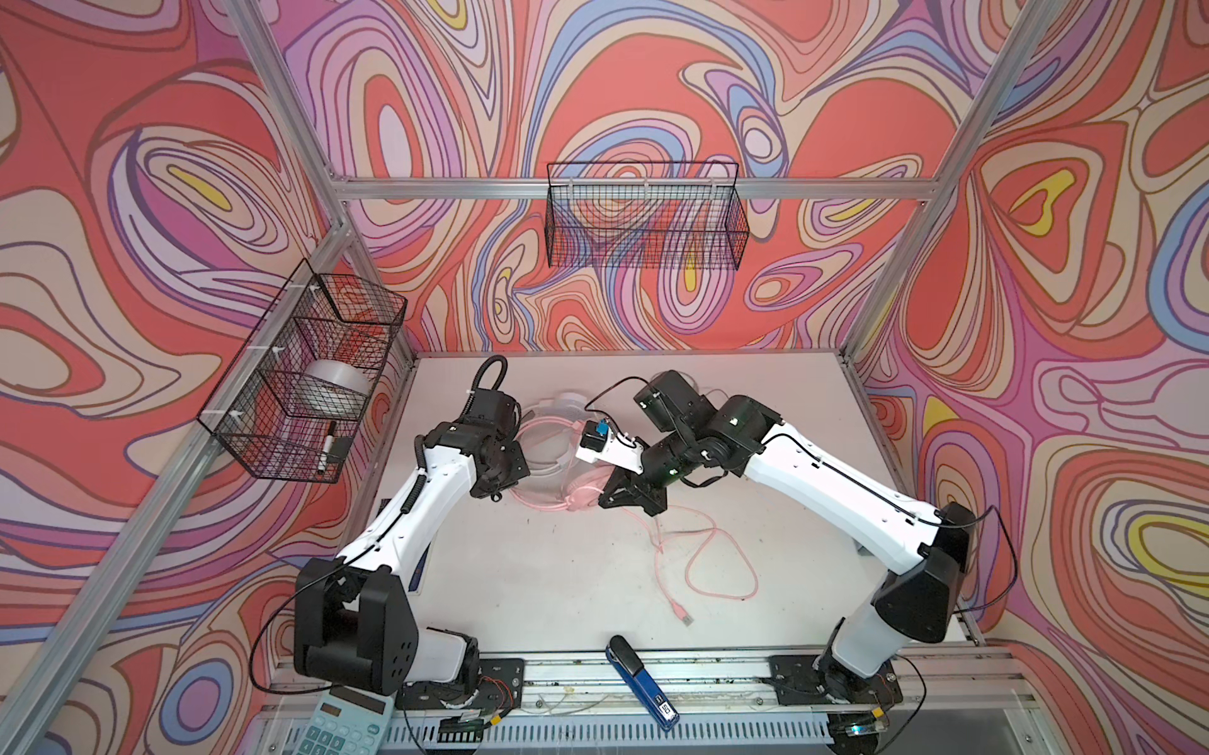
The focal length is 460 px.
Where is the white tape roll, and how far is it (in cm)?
(324, 386), 70.9 cm
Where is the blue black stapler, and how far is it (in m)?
(657, 701), 0.694 m
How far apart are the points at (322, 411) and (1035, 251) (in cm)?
117.8
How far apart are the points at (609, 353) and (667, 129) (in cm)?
57.8
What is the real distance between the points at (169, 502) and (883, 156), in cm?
129.0
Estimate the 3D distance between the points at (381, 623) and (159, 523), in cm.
36.5
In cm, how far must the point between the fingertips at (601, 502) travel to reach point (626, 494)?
4.0
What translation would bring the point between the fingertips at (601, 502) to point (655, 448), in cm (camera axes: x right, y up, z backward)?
7.3, 8.8, 7.5
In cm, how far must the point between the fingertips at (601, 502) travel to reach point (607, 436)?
13.8
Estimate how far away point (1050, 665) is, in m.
0.706
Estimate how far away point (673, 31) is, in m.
0.771
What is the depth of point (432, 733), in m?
0.703
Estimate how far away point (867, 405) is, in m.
1.196
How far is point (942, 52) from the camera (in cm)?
78.7
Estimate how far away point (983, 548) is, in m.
0.838
